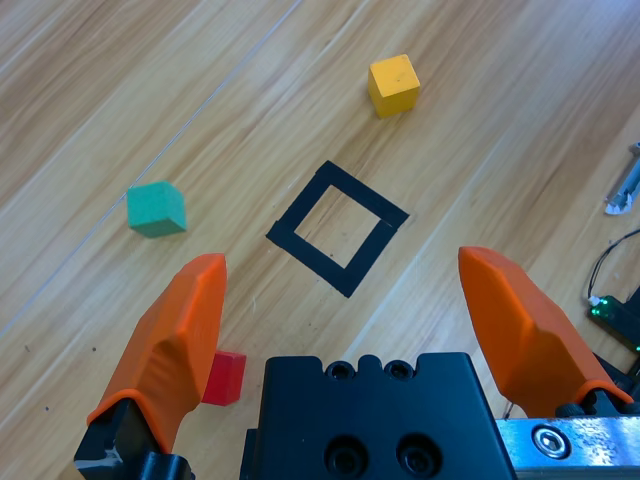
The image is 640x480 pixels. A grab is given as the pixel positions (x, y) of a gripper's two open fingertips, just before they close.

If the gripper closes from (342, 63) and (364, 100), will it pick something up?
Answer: No

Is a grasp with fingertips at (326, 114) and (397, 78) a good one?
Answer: No

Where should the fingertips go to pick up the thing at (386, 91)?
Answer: [[357, 102], [424, 86]]

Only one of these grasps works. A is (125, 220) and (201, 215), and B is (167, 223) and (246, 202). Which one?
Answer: A

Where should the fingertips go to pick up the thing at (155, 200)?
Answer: [[125, 218], [201, 210]]

